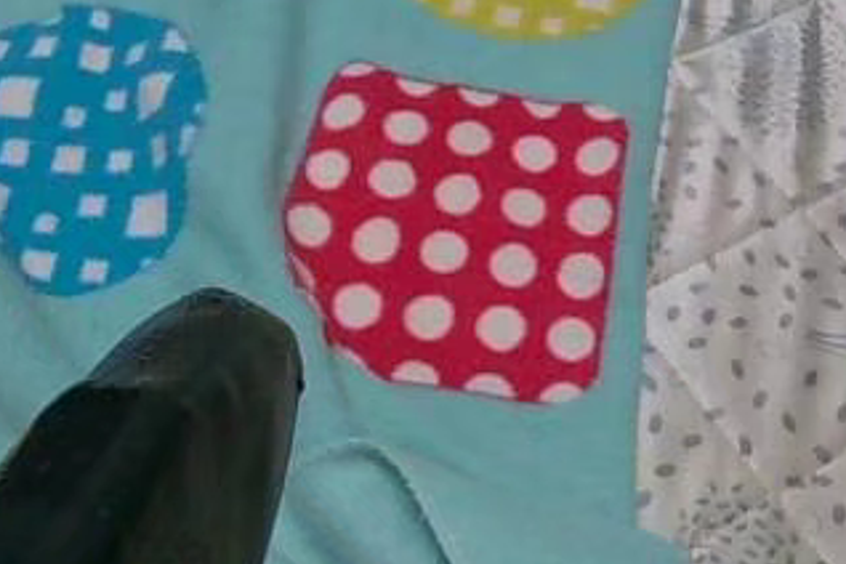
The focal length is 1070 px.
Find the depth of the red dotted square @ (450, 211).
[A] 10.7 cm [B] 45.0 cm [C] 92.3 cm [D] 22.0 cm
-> B
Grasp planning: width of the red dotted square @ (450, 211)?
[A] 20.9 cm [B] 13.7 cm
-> B
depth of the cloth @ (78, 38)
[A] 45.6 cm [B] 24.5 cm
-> A
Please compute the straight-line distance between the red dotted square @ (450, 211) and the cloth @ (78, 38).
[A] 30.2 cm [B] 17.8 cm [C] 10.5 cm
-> B
